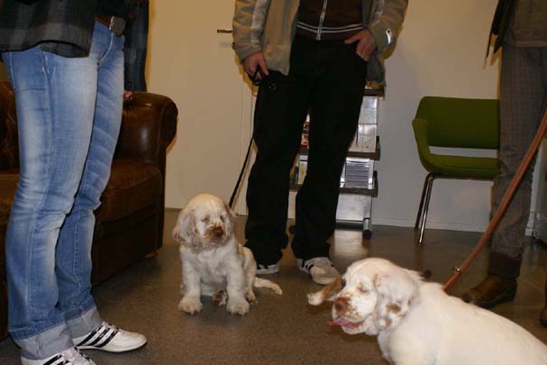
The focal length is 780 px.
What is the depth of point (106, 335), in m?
2.37
